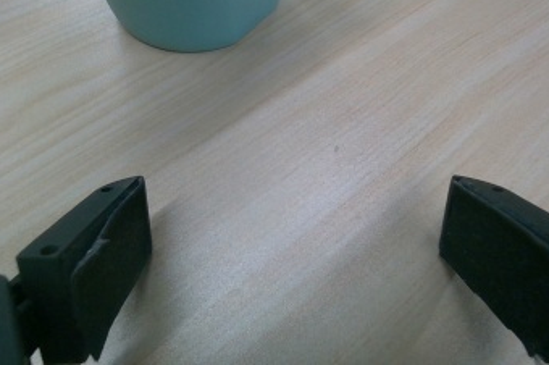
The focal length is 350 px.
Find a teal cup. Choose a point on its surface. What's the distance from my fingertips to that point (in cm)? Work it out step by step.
Where the fingertips would meet: pixel (291, 194), depth ≈ 11.4 cm
Teal cup: pixel (186, 13), depth ≈ 12.6 cm
Ahead = object depth − fingertip depth = 12.6 − 11.4 = 1.2 cm
Right of the fingertips ≈ -3.7 cm
Down from the fingertips ≈ -6.4 cm
Straight-line distance = √(ahead² + right² + down²) = √(1.2² + (-3.7)² + (-6.4)²) = 7.5 cm
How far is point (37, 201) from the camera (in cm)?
11.2
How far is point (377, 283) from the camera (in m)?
0.102
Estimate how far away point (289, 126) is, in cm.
12.6
